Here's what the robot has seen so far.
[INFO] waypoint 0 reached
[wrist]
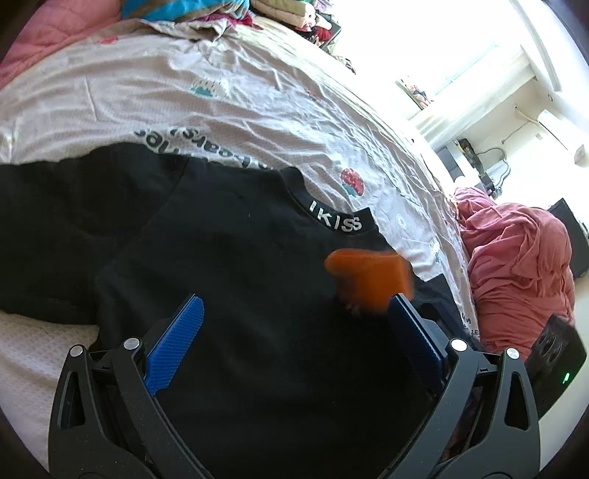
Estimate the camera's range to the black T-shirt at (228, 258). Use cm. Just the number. 17.8
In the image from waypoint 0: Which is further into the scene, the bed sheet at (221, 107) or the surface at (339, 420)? bed sheet at (221, 107)
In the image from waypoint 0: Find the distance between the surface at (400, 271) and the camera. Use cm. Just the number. 18.3
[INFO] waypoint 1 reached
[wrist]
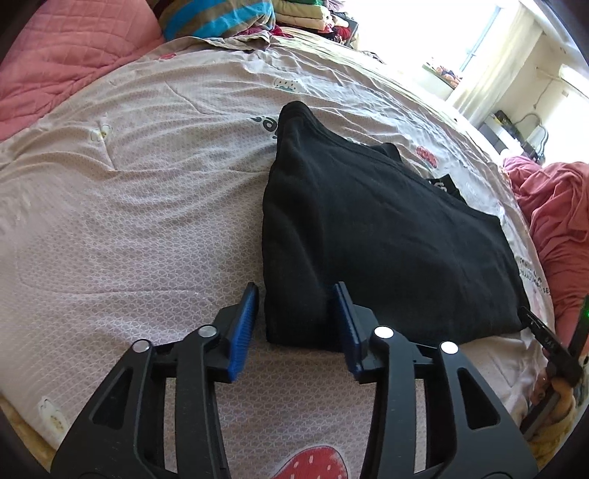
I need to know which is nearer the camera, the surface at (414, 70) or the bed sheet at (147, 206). bed sheet at (147, 206)
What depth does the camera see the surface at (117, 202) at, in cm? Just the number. 13.0
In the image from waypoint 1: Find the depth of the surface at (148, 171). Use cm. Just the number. 15.5
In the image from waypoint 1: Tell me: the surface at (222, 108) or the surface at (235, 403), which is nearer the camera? surface at (235, 403)
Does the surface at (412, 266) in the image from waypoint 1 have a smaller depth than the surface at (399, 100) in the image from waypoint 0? Yes
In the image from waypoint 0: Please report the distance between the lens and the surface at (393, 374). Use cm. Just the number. 20.7
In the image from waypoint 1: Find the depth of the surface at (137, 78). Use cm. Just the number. 22.5
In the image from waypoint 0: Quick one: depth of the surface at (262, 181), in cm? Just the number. 23.6
